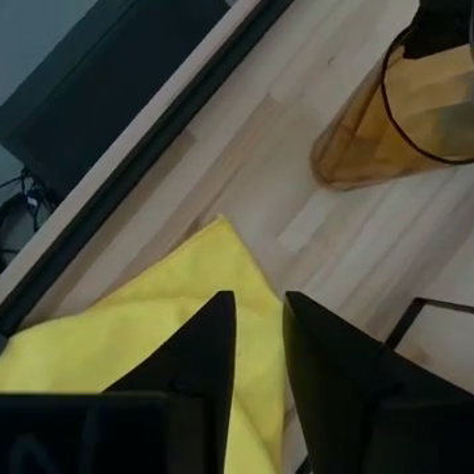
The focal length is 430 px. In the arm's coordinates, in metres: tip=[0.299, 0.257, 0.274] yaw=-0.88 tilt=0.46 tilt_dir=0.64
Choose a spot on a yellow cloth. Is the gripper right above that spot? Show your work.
Yellow cloth: pixel (71, 354)
Spot straight below the gripper: (231, 297)
Gap right in the image ≈ -0.135 m
Gap up in the image ≈ -0.045 m
Image right, in the arm's axes = (cos(yaw), sin(yaw)) = (cos(-0.88), sin(-0.88)) = (0.637, -0.771)
Image up, in the arm's axes = (-sin(yaw), cos(yaw)) = (0.771, 0.637)
Move = gap right × image right + gap up × image up = -0.135 × (0.637, -0.771) + (-0.045) × (0.771, 0.637) = (-0.121, 0.075) m
Goal = tip + move = (0.299, 0.257) + (-0.121, 0.075) = (0.178, 0.332) m
Length of the move = √((-0.121)² + 0.075²) = 0.142 m
Lined up (within 0.02 m)? 0.142 ≥ 0.02, so no
